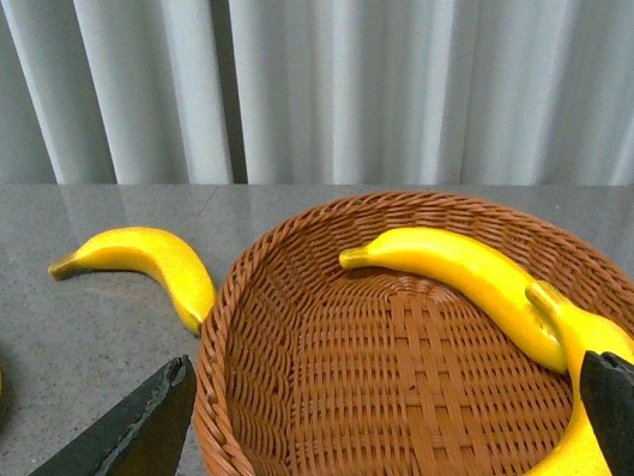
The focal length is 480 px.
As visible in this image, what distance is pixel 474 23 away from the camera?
21.84 inches

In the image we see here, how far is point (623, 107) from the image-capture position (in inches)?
23.09

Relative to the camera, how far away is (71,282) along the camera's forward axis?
0.432 m

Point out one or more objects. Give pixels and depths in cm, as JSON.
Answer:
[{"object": "banana basket", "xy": [251, 361], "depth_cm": 27.8}]

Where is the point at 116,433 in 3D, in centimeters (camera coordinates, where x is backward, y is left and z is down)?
(-7.3, 3.1, 3.0)

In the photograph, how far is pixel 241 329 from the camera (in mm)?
284

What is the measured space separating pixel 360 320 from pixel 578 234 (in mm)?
293

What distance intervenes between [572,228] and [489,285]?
0.797ft

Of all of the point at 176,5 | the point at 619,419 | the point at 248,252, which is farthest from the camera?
the point at 176,5

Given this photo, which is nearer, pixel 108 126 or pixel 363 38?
pixel 363 38

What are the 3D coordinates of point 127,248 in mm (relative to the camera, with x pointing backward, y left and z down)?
(-423, 165, 10)

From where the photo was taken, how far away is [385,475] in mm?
238

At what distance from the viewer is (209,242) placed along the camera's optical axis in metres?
0.493

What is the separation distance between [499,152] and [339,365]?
0.439 m

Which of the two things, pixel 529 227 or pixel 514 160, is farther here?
pixel 514 160

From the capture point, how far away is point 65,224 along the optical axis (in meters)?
0.541

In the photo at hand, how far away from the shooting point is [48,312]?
39.2cm

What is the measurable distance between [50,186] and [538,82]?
639 millimetres
